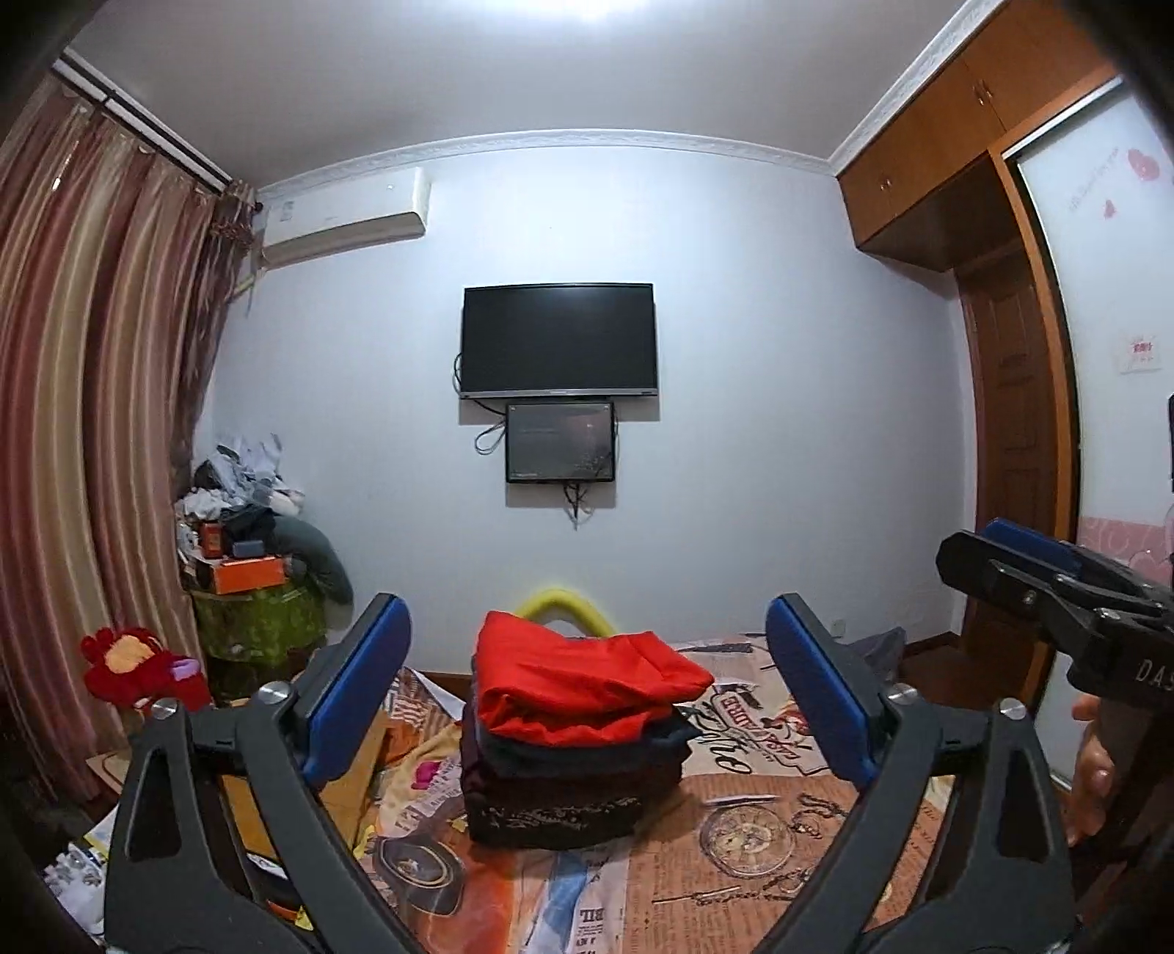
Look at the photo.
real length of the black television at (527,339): 2.3 feet
